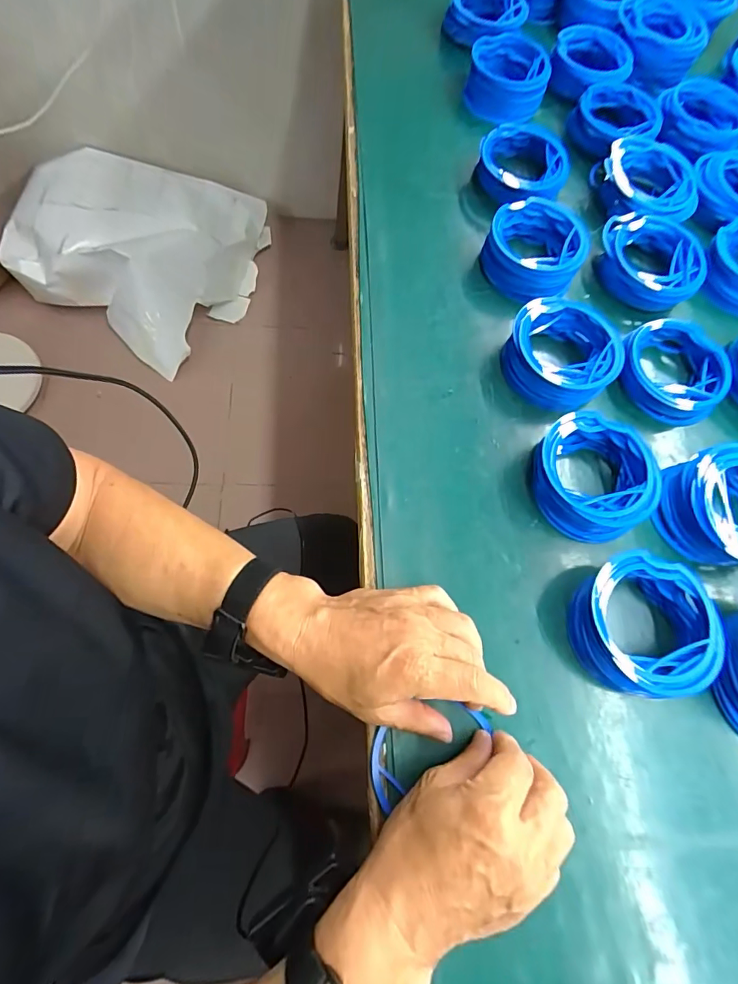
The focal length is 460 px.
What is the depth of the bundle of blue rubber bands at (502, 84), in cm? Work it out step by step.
Edge pixels: (507, 32), (506, 123)
True span ≈ 11.6 cm
Span in pixels = √((507 - 506)² + (123 - 32)²) = 91 px
Depth = focal length × true span / span in pixels = 460 × 11.6 / 91 = 58.6 cm
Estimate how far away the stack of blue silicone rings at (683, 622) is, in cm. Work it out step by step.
Edge pixels: (566, 624), (722, 624)
True span ≈ 12.1 cm
Span in pixels = 722 - 566 = 156 px
Depth = focal length × true span / span in pixels = 460 × 12.1 / 156 = 35.7 cm
